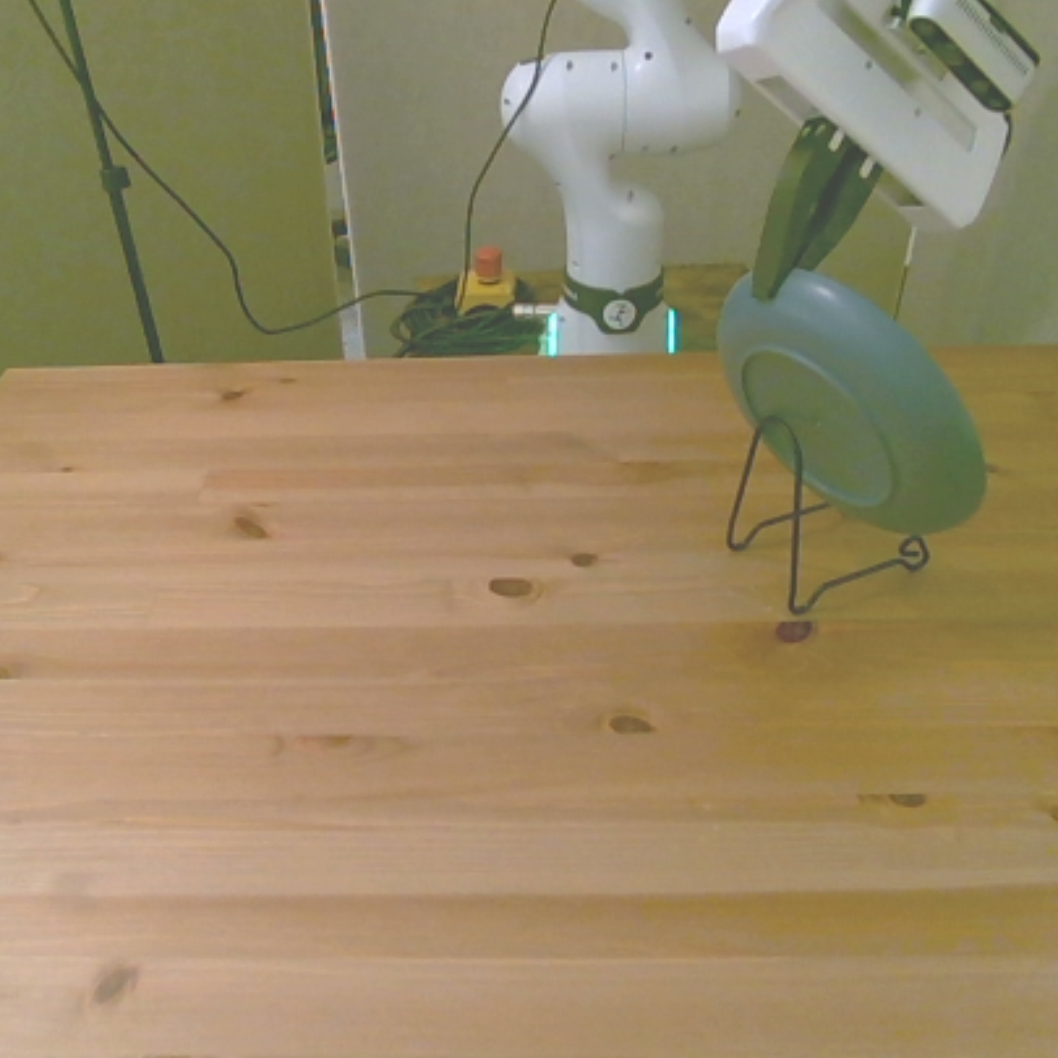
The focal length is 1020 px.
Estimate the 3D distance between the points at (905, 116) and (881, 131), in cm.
1.9
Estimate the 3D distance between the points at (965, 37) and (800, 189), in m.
0.123
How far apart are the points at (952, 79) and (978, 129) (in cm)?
3.7
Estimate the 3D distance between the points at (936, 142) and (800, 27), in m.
0.116
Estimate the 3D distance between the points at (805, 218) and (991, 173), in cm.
13.2
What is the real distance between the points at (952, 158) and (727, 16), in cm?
16.1
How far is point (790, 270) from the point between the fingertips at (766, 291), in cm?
1.7
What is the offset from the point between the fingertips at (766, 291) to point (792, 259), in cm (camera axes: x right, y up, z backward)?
1.1, 1.6, 1.1
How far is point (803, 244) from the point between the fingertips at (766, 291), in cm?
3.3
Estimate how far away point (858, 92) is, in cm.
55.9
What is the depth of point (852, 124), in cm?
56.2
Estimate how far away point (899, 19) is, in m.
0.556
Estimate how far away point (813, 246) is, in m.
0.575
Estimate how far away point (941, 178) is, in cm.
59.2
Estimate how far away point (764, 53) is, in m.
0.535
